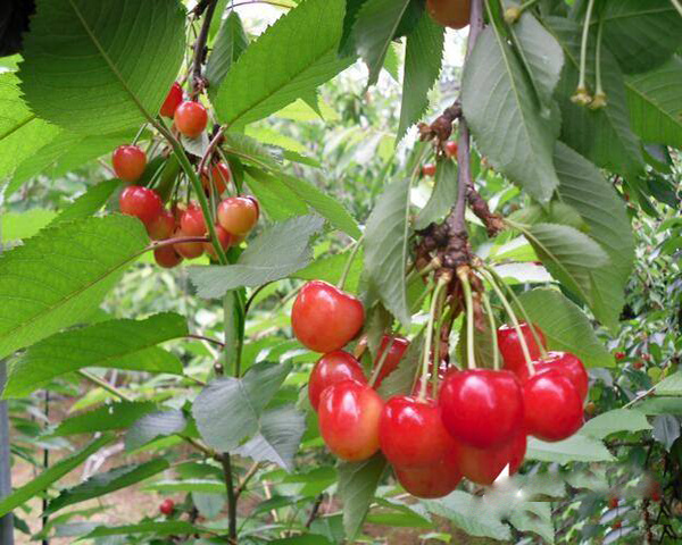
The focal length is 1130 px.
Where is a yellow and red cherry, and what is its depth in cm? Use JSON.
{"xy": [350, 420], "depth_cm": 32.1}
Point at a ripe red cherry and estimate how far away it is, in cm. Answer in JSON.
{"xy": [481, 407], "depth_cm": 29.7}
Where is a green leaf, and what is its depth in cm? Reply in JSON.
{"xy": [600, 229], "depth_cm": 36.3}
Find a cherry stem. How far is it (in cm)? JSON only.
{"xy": [430, 334], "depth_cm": 31.5}
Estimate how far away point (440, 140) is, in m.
0.360
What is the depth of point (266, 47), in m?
0.432
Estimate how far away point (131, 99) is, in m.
0.405
